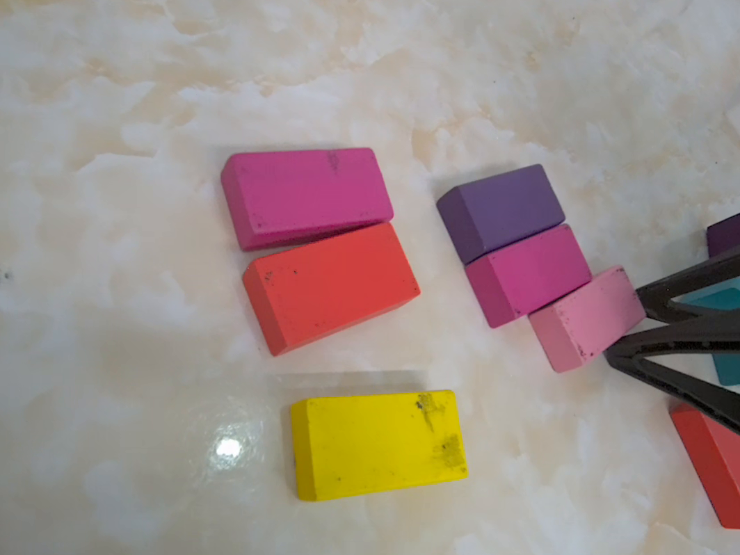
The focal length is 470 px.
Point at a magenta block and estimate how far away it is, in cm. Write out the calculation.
Location: (303, 194)
Endpoints: (300, 151), (313, 240)
Size in pixels = √((313 − 300)² + (240 − 151)²) = 90 px
Real size ≈ 3.1 cm
Depth = focal length × real size / size in pixels = 470 × 3.1 / 90 = 16.2 cm
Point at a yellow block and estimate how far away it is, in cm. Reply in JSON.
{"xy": [368, 443], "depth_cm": 15.3}
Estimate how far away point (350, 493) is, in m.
0.15
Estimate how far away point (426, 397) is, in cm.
16.7
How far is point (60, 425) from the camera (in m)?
0.13
